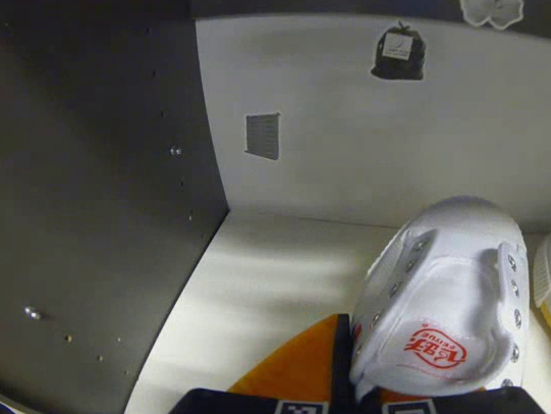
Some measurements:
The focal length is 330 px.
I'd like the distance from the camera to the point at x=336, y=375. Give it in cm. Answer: 9.8 centimetres
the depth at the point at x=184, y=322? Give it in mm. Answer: 288 millimetres
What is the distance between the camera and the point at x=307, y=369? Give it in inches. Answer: 4.1 inches
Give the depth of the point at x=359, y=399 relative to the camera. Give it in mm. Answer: 85 millimetres
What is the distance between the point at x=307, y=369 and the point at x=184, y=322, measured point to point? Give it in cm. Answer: 21.8 centimetres
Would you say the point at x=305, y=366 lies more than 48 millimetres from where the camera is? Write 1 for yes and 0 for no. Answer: 1
